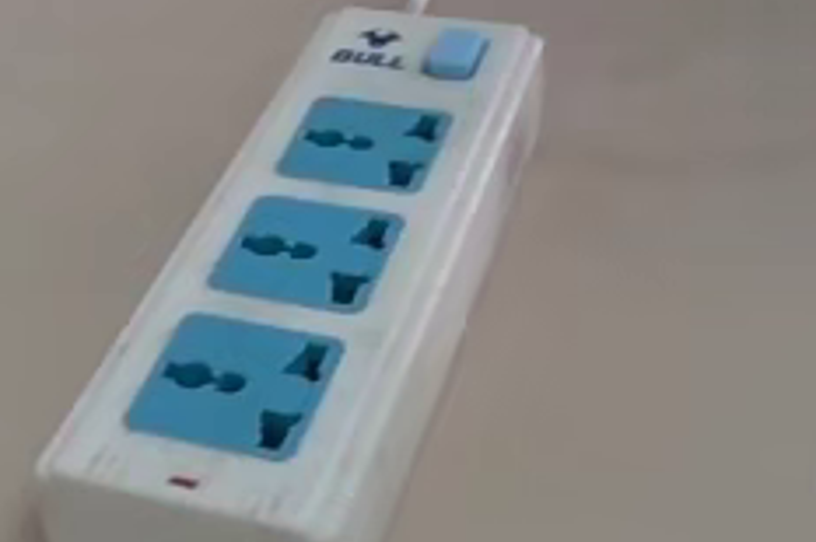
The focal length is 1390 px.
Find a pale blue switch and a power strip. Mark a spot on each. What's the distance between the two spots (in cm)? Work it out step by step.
Pale blue switch: pixel (457, 57), depth ≈ 31.7 cm
Power strip: pixel (222, 477), depth ≈ 23.8 cm
Difference across the image ≈ 10.5 cm
Depth difference = 31.7 − 23.8 = 7.9 cm
Distance = √(difference across the image² + depth difference²) = √(10.5² + 7.9²) = 13.1 cm
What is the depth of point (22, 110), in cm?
39.8
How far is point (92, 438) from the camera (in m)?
0.250
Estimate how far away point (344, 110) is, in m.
0.309
